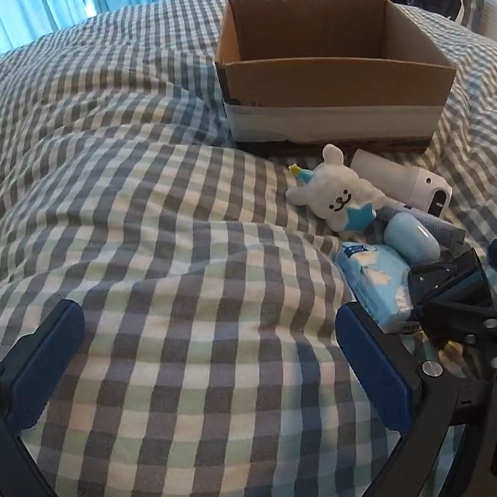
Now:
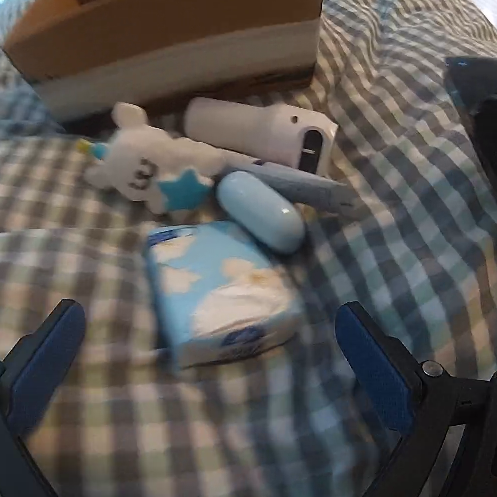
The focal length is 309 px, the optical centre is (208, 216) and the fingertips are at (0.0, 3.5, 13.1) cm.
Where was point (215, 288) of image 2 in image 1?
[402, 284]
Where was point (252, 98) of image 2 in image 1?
[387, 155]
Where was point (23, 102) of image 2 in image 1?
[194, 113]
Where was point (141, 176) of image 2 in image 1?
[339, 201]
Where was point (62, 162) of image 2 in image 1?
[263, 176]
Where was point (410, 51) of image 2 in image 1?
[494, 134]
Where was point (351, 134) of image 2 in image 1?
[455, 193]
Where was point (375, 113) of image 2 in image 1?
[472, 180]
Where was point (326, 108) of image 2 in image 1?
[437, 171]
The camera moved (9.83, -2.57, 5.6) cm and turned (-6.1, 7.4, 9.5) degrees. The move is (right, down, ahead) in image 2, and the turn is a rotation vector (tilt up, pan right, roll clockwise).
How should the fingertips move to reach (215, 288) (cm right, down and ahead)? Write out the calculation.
In image 1: (402, 284)
Lens distortion: too large to triangulate
Estimated depth ≈ 12.0 cm
Right of the camera = (x − centre x) × depth ÷ focal length = (215 − 208) × 12.0 ÷ 309 = 0.3 cm
Down from the camera = (y − centre y) × depth ÷ focal length = (288 − 216) × 12.0 ÷ 309 = 2.8 cm
From the fingertips = (right, down, depth) − fingertips = (0.3, 2.8, 12.0) − (0.0, 3.5, 13.1) = (0.3, -0.7, -1.1) cm
Between the fingers? yes
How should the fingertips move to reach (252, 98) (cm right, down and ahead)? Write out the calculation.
In image 1: (387, 155)
Lens distortion: too large to triangulate
Estimated depth ≈ 22.9 cm
Right of the camera ≈ 3.5 cm
Down from the camera ≈ -9.3 cm
From the fingertips = (right, down, depth) − fingertips = (3.5, -9.3, 22.9) − (0.0, 3.5, 13.1) = (3.5, -12.8, 9.8) cm
Between the fingers? no
